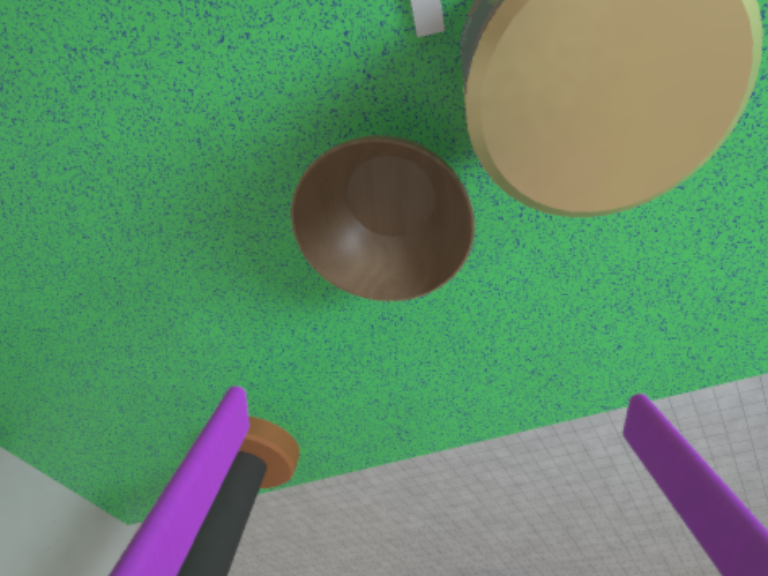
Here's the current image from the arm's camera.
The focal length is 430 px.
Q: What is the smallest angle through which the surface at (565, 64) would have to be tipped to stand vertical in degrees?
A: 90
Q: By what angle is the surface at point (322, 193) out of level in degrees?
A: 55
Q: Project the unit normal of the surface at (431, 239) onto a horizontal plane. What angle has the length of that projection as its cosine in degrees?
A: 41
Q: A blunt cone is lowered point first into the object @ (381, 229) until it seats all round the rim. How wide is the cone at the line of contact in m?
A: 0.09
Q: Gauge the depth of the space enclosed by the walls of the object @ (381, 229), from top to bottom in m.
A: 0.04
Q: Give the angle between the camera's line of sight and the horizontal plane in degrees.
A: 51
